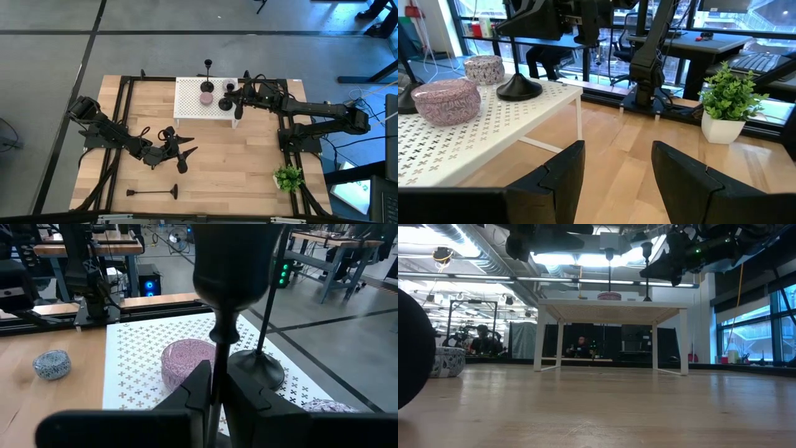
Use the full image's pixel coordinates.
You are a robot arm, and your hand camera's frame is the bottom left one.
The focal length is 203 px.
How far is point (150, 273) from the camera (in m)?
2.142
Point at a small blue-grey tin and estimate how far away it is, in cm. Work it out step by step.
Position in the image: (53, 364)
Endpoints: (45, 352), (59, 378)
Size in pixels = √((59 - 45)² + (378 - 352)²) = 30 px
Real size ≈ 6.4 cm
Depth = focal length · real size / size in pixels = 203 · 6.4 / 30 = 43.3 cm
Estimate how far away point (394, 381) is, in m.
1.662
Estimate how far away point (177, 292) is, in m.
2.984
